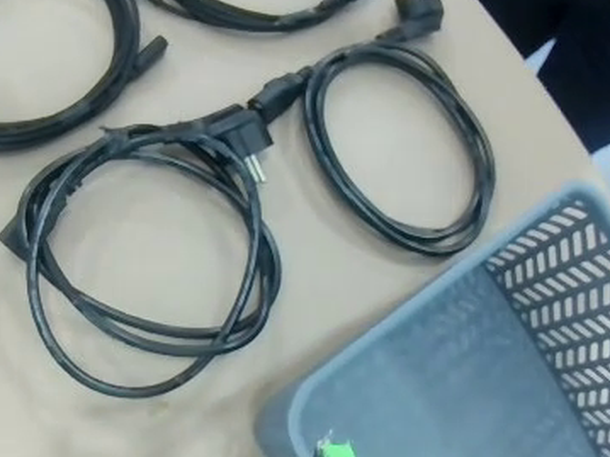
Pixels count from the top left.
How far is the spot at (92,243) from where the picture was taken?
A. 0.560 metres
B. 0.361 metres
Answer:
B
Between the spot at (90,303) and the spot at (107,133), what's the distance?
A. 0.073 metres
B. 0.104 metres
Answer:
B
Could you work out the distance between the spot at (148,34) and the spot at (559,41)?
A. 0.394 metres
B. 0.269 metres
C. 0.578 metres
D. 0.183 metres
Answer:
C
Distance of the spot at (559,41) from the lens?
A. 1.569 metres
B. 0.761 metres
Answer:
B
